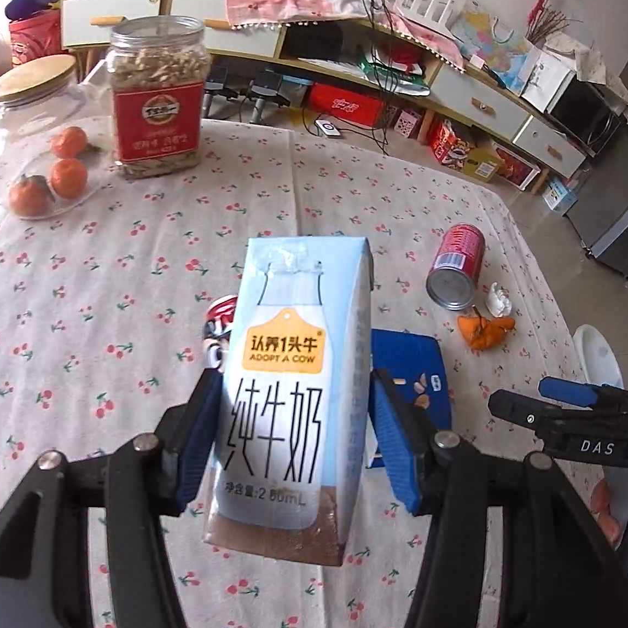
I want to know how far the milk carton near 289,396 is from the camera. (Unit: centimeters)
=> 10.0cm
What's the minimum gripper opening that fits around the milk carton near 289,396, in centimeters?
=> 4.7cm
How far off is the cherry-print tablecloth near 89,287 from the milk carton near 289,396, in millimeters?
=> 202mm
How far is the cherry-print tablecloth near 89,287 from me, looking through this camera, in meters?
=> 0.225m
